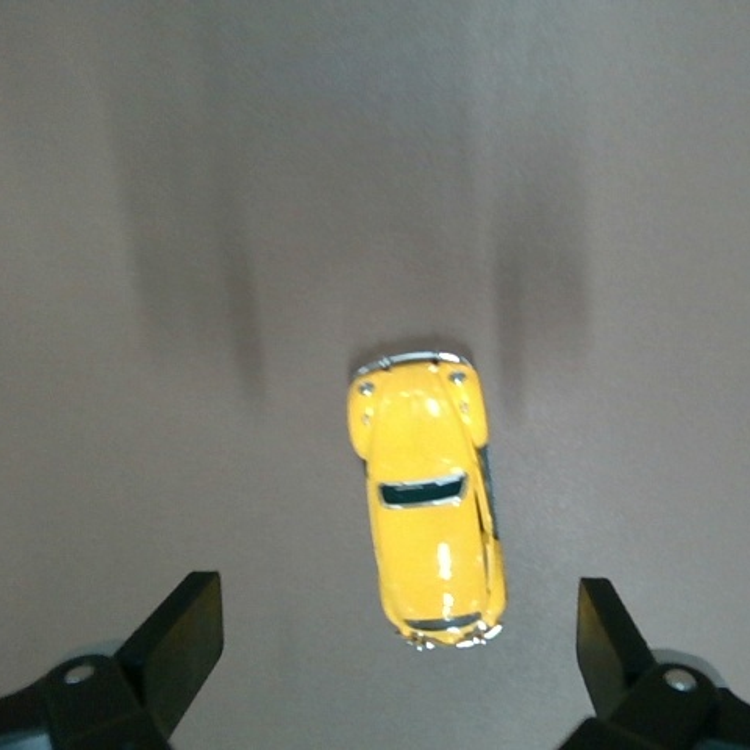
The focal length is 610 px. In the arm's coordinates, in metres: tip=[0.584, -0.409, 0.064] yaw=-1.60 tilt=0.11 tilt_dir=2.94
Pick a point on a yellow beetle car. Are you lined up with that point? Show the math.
Yellow beetle car: pixel (419, 430)
Spot straight below the gripper: (410, 548)
Offset right in the image ≈ 0.004 m
Offset up in the image ≈ 0.039 m
Image right, in the arm's axes = (cos(yaw), sin(yaw)) = (cos(-1.60), sin(-1.60)) = (-0.029, -1.000)
Image up, in the arm's axes = (-sin(yaw), cos(yaw)) = (1.000, -0.029)
Move = offset right × image right + offset up × image up = 0.004 × (-0.029, -1.000) + 0.039 × (1.000, -0.029) = (0.039, -0.005) m
Target = tip + move = (0.584, -0.409) + (0.039, -0.005) = (0.623, -0.414) m
Length of the move = √(0.039² + (-0.005)²) = 0.039 m
Lined up (within 0.02 m)? 0.039 ≥ 0.02, so no
